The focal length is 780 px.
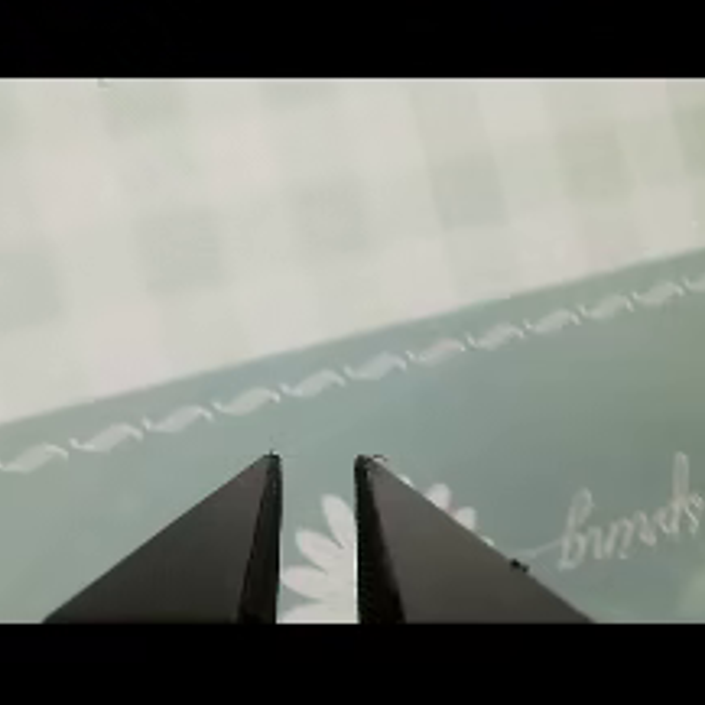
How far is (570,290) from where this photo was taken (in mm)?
439

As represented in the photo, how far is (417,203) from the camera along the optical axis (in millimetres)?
418

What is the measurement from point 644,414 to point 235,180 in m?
0.261

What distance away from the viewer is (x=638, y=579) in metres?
0.438

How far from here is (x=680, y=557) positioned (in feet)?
1.464

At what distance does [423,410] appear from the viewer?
0.412 m

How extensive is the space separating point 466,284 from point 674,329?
130mm

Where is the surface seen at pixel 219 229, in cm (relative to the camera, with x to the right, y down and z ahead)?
(-6.7, -6.2, 38.9)

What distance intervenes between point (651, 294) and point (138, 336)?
0.287 m

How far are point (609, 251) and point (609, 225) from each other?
15mm

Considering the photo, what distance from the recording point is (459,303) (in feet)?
1.383

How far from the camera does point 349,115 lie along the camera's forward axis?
1.348ft

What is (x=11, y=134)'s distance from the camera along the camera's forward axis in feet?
1.200

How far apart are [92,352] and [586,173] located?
0.286 m

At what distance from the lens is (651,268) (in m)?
0.454

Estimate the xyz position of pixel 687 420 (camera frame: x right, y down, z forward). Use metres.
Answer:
(0.192, 0.039, 0.453)

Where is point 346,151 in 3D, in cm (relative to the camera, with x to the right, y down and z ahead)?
(-0.3, -10.5, 40.9)

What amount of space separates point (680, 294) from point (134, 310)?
1.007 feet
